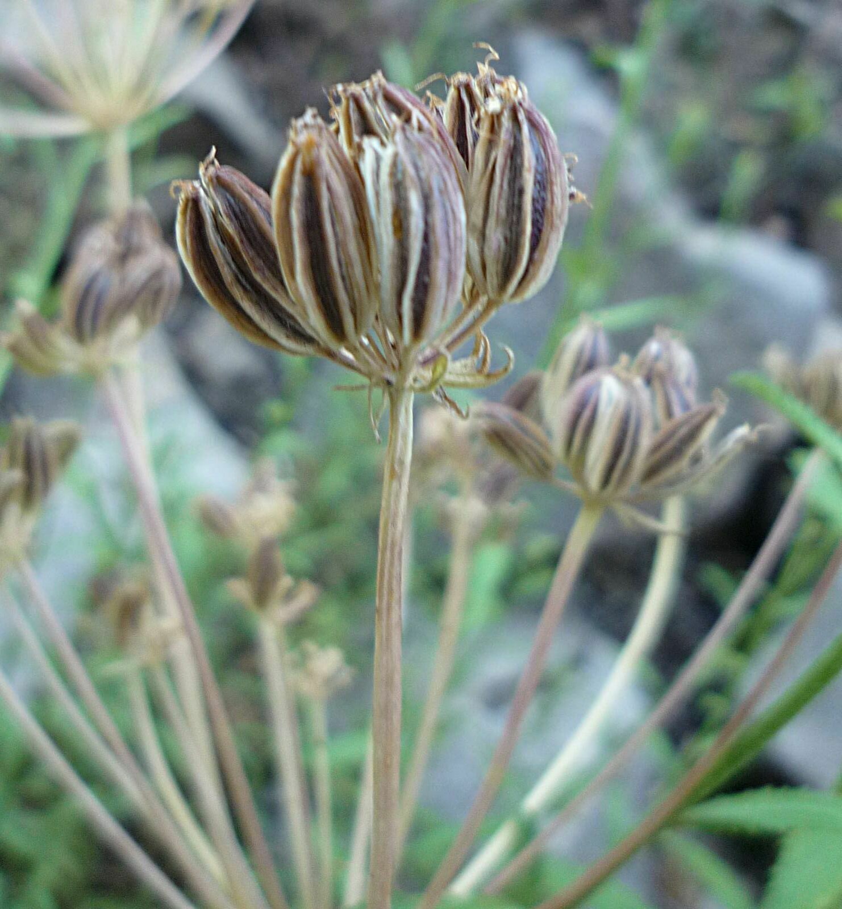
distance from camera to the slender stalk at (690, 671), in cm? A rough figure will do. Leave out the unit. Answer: 8
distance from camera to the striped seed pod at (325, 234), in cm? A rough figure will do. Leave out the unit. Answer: 5
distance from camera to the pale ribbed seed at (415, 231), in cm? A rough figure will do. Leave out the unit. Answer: 5
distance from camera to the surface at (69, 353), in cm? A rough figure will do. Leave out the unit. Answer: 8
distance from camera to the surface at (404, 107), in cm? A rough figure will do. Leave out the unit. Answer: 5
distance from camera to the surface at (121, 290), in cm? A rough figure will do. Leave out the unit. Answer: 8
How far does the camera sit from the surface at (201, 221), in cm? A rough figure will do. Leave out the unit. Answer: 6
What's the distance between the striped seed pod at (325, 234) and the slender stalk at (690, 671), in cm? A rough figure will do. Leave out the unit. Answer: 4
